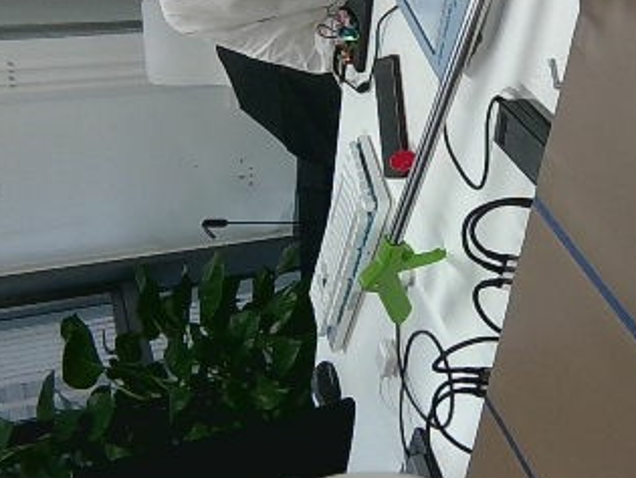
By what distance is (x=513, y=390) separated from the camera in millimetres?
847

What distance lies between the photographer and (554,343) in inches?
29.83

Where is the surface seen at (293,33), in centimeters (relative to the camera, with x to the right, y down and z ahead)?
(-4.4, -37.6, 171.8)

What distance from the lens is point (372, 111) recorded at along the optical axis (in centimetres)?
131.9

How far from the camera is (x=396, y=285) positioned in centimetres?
111.4

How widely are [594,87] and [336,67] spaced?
786 millimetres

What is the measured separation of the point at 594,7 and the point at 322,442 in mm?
677

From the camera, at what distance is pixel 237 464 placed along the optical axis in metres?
1.104

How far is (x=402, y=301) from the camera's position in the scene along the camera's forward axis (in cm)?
114.6

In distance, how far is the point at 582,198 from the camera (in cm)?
68.2

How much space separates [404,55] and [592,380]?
23.19 inches

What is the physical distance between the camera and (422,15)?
103.3cm

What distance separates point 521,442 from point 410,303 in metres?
0.340

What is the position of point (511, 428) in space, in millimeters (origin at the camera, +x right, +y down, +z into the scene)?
(179, 176, 864)

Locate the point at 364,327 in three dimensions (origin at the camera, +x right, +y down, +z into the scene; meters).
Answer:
(0.074, 0.139, 1.490)

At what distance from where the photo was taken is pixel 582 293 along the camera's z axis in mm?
703

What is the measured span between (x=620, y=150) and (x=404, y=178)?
0.601m

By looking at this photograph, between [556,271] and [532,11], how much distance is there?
0.266 metres
